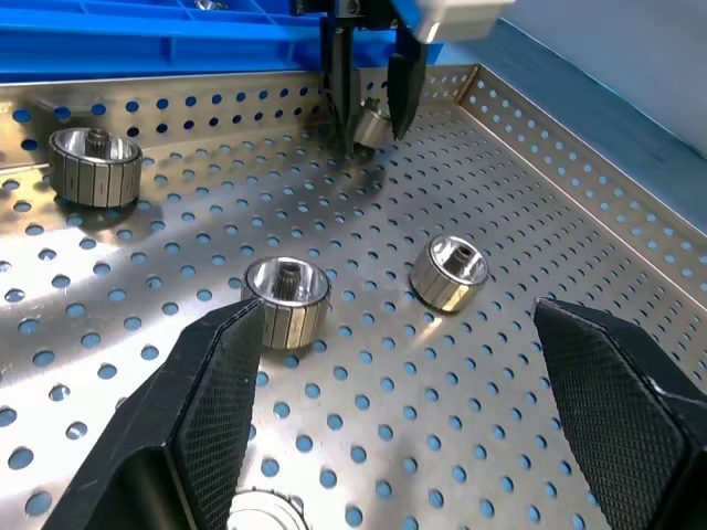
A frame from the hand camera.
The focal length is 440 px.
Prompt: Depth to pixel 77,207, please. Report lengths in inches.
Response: Its depth is about 7.6in.

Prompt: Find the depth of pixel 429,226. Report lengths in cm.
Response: 27.0cm.

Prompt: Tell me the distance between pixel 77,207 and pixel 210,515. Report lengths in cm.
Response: Approximately 17.2cm.

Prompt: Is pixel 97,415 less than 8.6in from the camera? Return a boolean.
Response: true

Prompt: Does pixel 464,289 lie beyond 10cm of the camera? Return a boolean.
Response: true

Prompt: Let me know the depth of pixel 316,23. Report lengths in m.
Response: Around 0.264m.

